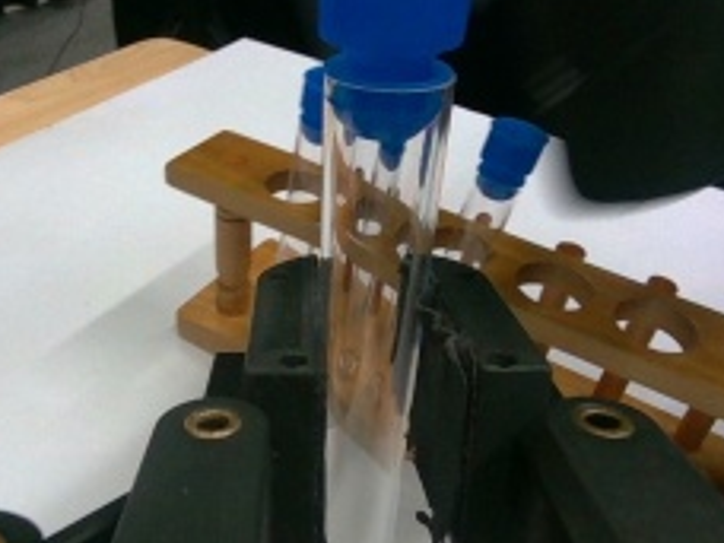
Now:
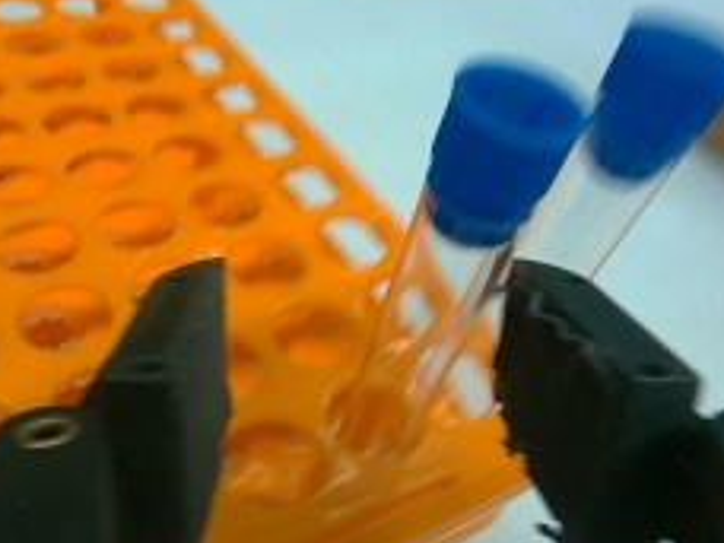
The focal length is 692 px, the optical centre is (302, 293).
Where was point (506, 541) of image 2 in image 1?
out of view
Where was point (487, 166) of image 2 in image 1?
on the gripper
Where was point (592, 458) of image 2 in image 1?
on the gripper
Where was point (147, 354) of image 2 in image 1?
on the gripper
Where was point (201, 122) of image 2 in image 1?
out of view
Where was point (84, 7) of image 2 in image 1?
out of view
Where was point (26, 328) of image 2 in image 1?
out of view
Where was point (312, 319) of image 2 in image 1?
out of view
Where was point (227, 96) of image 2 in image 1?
out of view
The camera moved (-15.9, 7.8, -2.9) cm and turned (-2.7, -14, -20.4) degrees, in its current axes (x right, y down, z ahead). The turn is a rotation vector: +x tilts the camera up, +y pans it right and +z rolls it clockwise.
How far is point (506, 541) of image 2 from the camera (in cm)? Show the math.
In image 1: out of view, so can't triangulate
Depth ≈ 17.0 cm
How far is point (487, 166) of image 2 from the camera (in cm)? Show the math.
In image 1: it moves with the camera, so can't triangulate
Depth ≈ 8.3 cm
